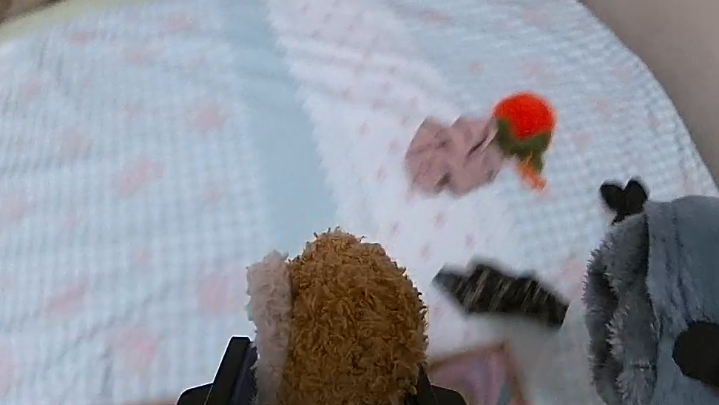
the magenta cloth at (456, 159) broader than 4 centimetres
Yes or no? Yes
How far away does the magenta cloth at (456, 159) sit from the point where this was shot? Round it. 47 centimetres or so.
